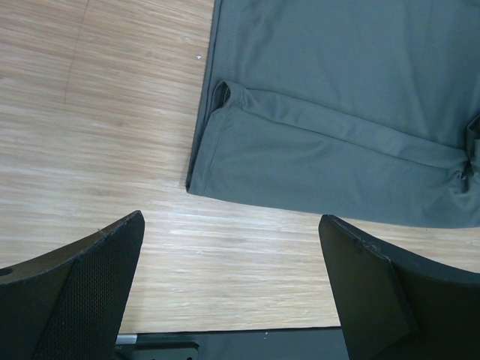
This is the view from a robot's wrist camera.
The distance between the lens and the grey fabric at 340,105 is 341 millimetres.
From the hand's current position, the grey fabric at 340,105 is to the right.
